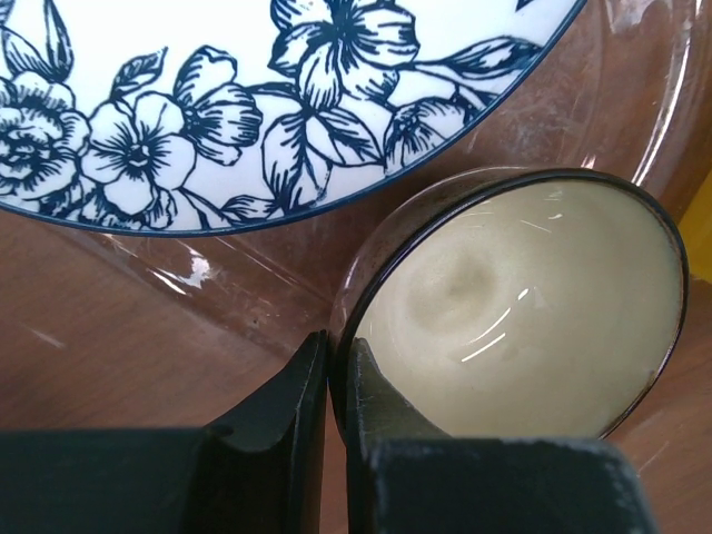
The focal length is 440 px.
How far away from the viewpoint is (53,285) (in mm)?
193

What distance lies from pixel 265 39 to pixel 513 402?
0.17m

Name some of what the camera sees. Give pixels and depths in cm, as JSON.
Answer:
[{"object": "plate", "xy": [223, 100], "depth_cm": 10.7}]

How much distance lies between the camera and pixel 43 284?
19.2cm

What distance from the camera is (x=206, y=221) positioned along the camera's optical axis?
10.5 cm

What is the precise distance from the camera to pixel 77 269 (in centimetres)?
19.2

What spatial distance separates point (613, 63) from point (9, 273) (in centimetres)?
27.9

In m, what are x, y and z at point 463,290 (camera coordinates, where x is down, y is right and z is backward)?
(0.009, 0.045, -0.196)

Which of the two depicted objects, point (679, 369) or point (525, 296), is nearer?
point (525, 296)

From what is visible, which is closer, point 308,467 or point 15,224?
point 308,467

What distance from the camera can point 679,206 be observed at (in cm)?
20.6

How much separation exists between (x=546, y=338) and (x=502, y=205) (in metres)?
0.07

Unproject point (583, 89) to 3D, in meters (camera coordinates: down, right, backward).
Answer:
(-0.079, 0.096, -0.188)

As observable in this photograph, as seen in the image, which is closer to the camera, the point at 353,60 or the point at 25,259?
the point at 353,60

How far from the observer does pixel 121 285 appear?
196 mm

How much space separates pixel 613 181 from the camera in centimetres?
13.1

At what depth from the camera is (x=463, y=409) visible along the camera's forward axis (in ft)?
0.61

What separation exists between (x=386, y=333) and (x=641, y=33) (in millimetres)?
166
